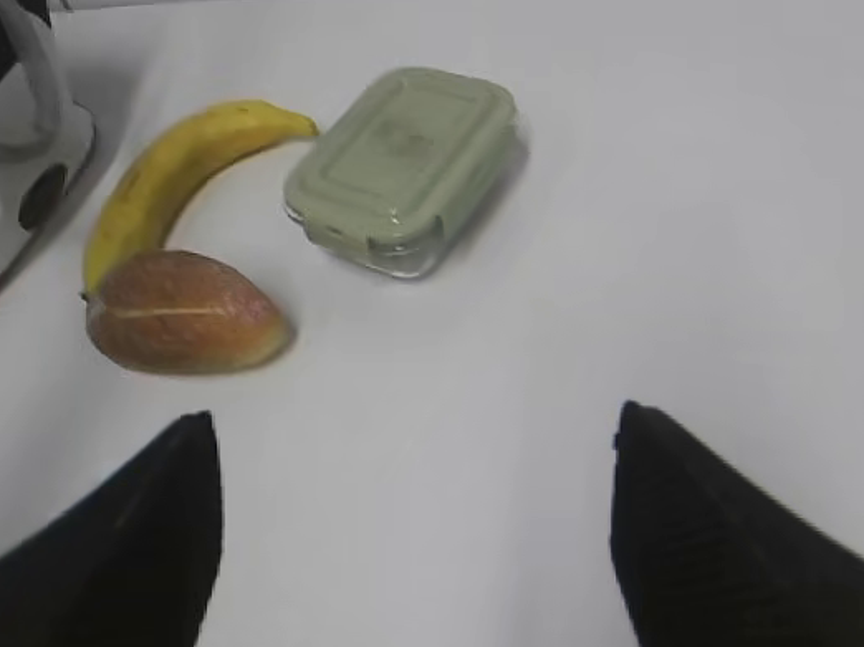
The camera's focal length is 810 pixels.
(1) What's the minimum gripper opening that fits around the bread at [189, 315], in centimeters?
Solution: 6.7
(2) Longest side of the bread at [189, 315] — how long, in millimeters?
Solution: 106
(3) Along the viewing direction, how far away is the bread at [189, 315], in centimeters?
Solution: 42.5
